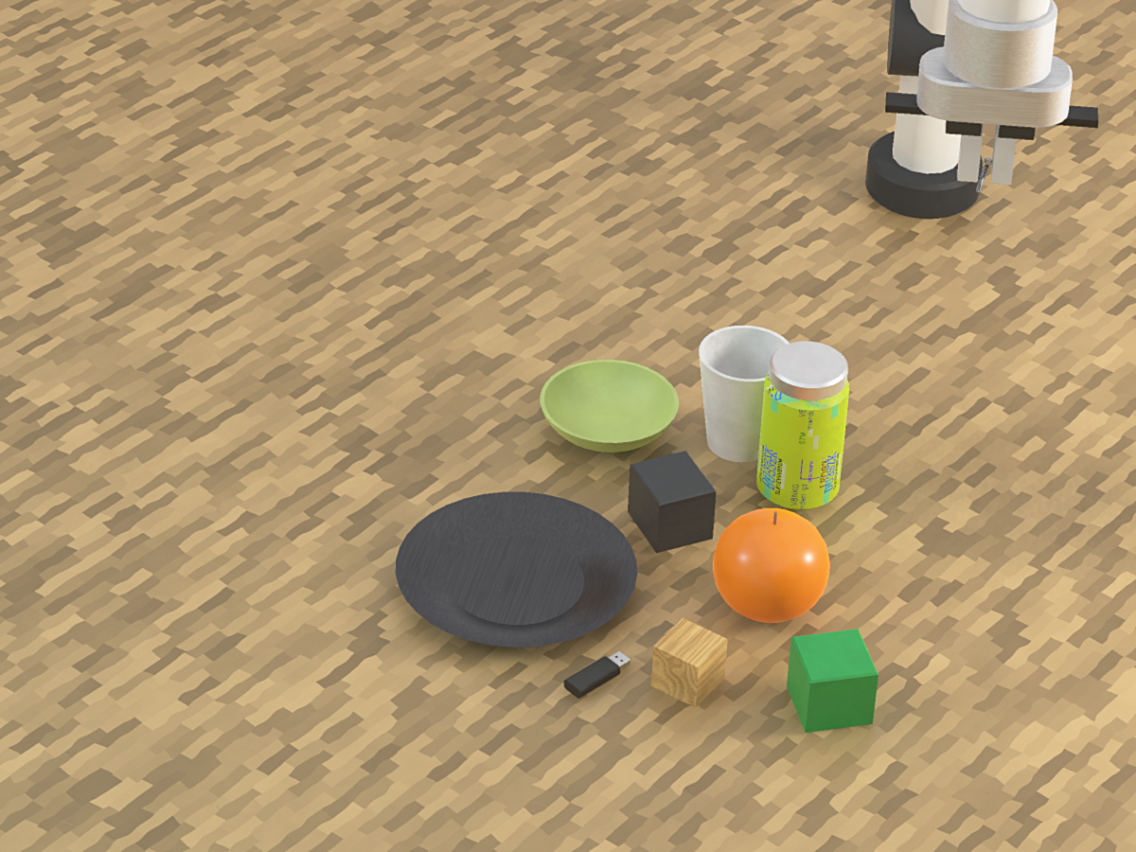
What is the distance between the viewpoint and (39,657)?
218.7 cm

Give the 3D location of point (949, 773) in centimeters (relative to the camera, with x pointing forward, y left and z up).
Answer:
(212.0, -25.6, -23.4)

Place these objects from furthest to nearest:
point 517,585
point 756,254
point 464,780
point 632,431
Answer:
1. point 756,254
2. point 632,431
3. point 517,585
4. point 464,780

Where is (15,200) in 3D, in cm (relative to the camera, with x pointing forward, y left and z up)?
(264.1, 46.2, 18.9)

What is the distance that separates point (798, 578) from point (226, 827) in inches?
17.10

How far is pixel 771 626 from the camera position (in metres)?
2.235

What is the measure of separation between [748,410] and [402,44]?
67.6 centimetres

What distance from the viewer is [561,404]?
2418 millimetres

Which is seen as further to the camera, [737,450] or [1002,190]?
[1002,190]

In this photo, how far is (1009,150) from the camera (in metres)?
2.016

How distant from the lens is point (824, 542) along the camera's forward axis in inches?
87.49

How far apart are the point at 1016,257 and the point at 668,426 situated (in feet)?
1.318

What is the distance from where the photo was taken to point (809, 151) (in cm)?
273.6

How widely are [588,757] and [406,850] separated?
14.9cm

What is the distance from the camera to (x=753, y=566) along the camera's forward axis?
2191 mm

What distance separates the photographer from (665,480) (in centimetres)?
228.9

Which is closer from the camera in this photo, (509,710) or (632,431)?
(509,710)
